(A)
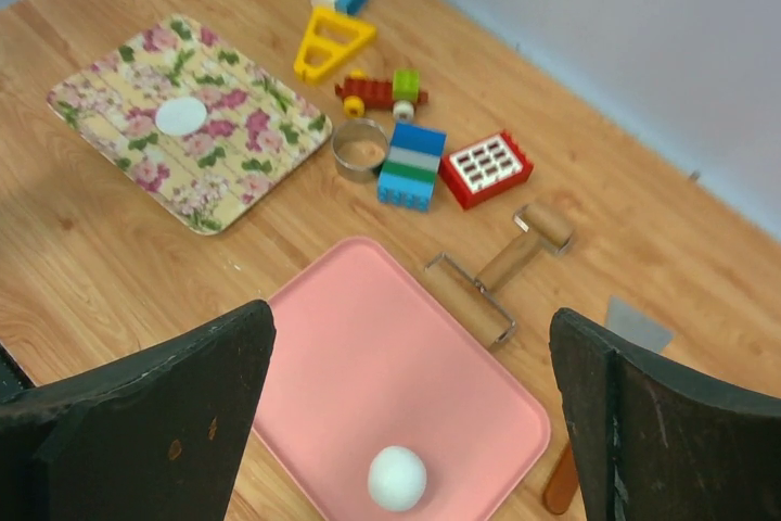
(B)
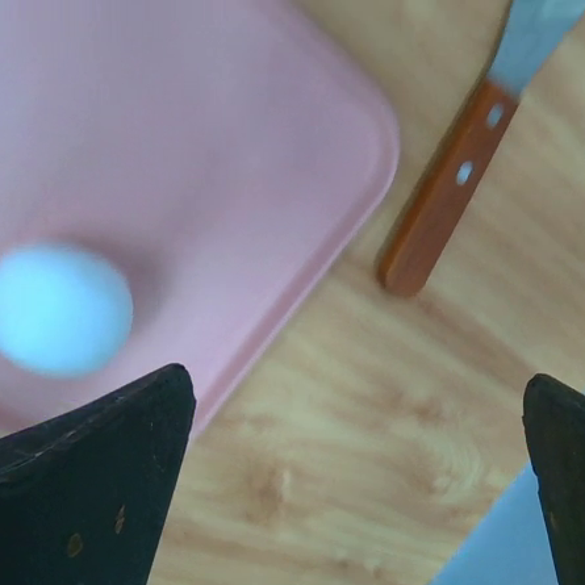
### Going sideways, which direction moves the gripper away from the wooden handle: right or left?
left

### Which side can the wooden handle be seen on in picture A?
right

